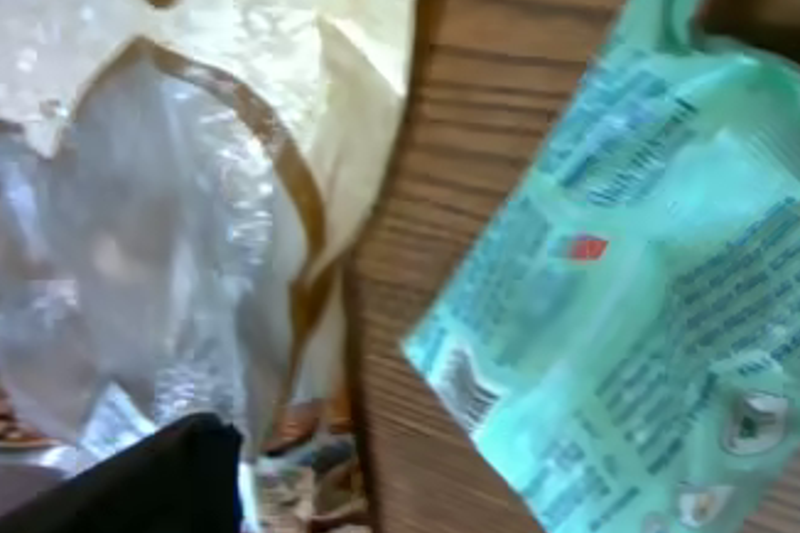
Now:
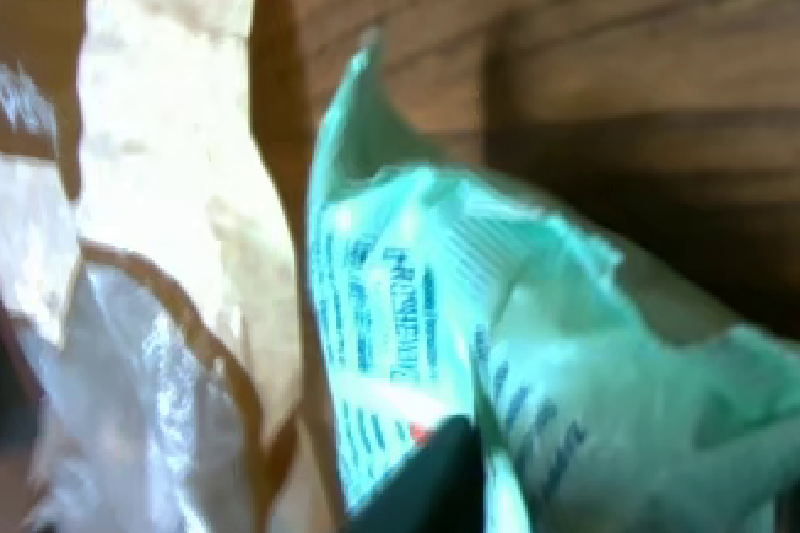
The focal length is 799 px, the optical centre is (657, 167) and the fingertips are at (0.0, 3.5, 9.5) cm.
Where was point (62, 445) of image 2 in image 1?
[19, 265]
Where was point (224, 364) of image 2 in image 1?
[307, 198]
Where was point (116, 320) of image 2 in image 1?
[188, 137]
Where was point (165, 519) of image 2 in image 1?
[182, 345]
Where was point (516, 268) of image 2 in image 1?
out of view
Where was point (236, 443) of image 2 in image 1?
[291, 276]
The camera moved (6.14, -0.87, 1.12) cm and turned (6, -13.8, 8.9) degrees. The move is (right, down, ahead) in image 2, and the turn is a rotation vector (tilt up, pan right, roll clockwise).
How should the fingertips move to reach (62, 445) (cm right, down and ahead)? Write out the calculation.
Same point in image 1: (19, 265)
Lens distortion: small
Corrected for the turn = (19, 265) rotated by (-6, 13.8, -8.9) degrees = (302, 405)
Shift in x = 302 - 62 = 240 px
Pixels from centre = 302 - 657 = -355 px
Depth = (focal length * move right - pixels from centre * move ahead) / shift = (799 * 6.14 - (-355) * 1.12) / 240 = (4905.86 - (-397.6)) / 240 = 5303.46 / 240 = 22.1 cm
Right of the camera: about -16.7 cm
Down from the camera: about 7.8 cm
From the fingertips = (right, down, depth) - fingertips = (-16.7, 7.8, 22.1) - (0.0, 3.5, 9.5) = (-16.7, 4.3, 12.6) cm
Between the fingers? no
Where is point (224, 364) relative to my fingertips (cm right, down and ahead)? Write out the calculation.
Same point in image 1: (307, 198)
Lens distortion: small
Corrected for the turn = (307, 198) rotated by (-6, 13.8, -8.9) degrees = (529, 314)
Shift in x = 529 - 224 = 305 px
Pixels from centre = 529 - 657 = -128 px
Depth = (focal length * move right - pixels from centre * move ahead) / shift = (799 * 6.14 - (-128) * 1.12) / 305 = (4905.86 - (-143.36)) / 305 = 5049.22 / 305 = 16.6 cm
Right of the camera = (x - centre x) * depth / focal length = (224 - 657) * 16.6 / 799 = -9.0 cm
Down from the camera = (y - centre y) * depth / focal length = (364 - 167) * 16.6 / 799 = 4.1 cm
From the fingertips = (right, down, depth) - fingertips = (-9.0, 4.1, 16.6) - (0.0, 3.5, 9.5) = (-9.0, 0.6, 7.1) cm
Between the fingers? no
